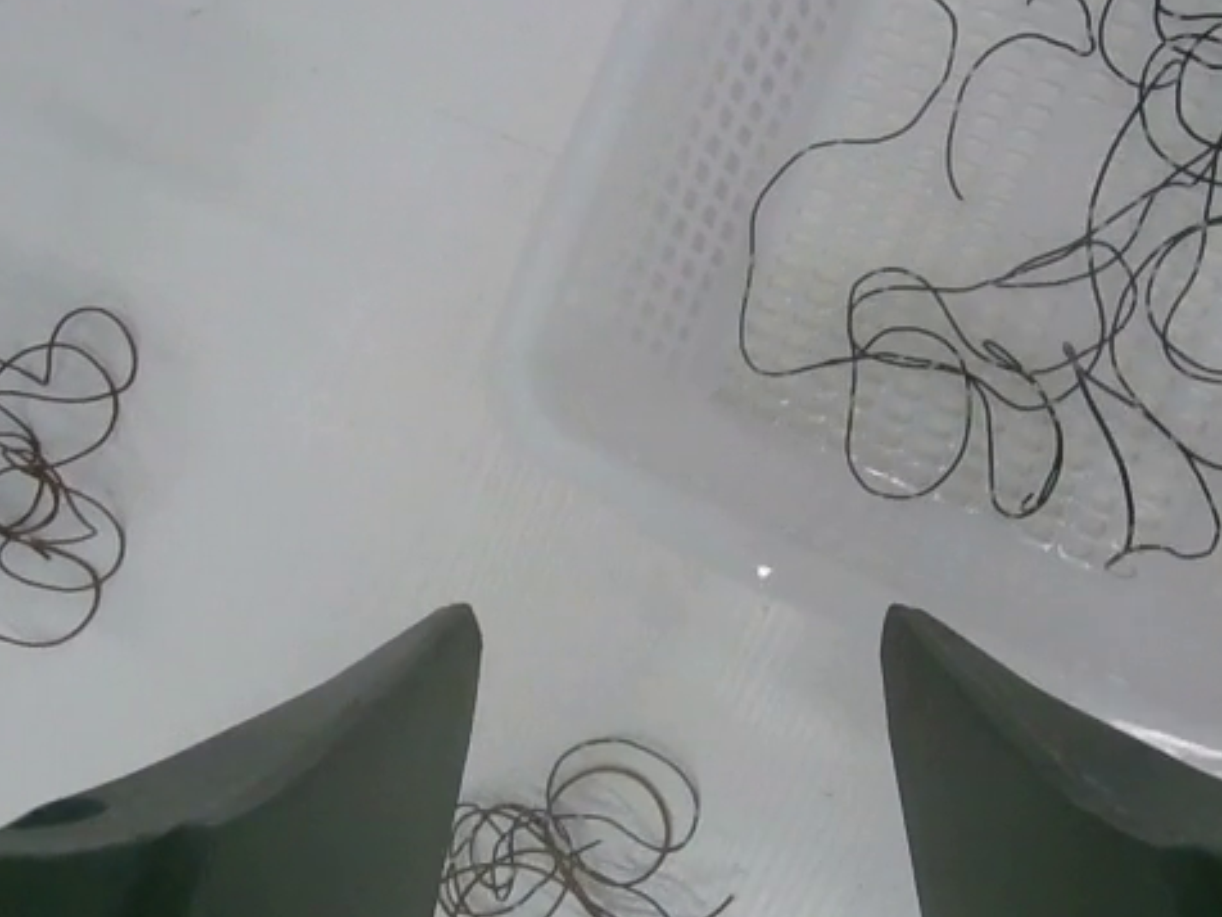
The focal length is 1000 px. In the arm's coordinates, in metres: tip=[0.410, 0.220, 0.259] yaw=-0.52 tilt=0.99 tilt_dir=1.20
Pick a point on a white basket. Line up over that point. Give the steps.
White basket: pixel (776, 32)
Spot straight below the gripper: (820, 621)
Error right in the picture: about -0.007 m
Error up in the picture: about 0.213 m
Picture right, in the arm's axes = (cos(yaw), sin(yaw)) = (cos(-0.52), sin(-0.52)) = (0.868, -0.497)
Picture up, in the arm's axes = (-sin(yaw), cos(yaw)) = (0.497, 0.868)
Move = error right * picture right + error up * picture up = -0.007 * (0.868, -0.497) + 0.213 * (0.497, 0.868) = (0.100, 0.188) m
Target = tip + move = (0.410, 0.220) + (0.100, 0.188) = (0.510, 0.408) m
Length of the move = sqrt(0.100^2 + 0.188^2) = 0.213 m
Already lined up (within 0.02 m)? 0.213 >= 0.02, so no
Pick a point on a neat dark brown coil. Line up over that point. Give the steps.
Neat dark brown coil: pixel (52, 540)
Spot straight below the gripper: (820, 621)
Error right in the picture: about -0.367 m
Error up in the picture: about 0.038 m
Picture right, in the arm's axes = (cos(yaw), sin(yaw)) = (cos(-0.52), sin(-0.52)) = (0.868, -0.497)
Picture up, in the arm's axes = (-sin(yaw), cos(yaw)) = (0.497, 0.868)
Move = error right * picture right + error up * picture up = -0.367 * (0.868, -0.497) + 0.038 * (0.497, 0.868) = (-0.300, 0.215) m
Target = tip + move = (0.410, 0.220) + (-0.300, 0.215) = (0.110, 0.435) m
Length of the move = sqrt((-0.300)^2 + 0.215^2) = 0.369 m
Already lined up (within 0.02 m)? 0.369 >= 0.02, so no
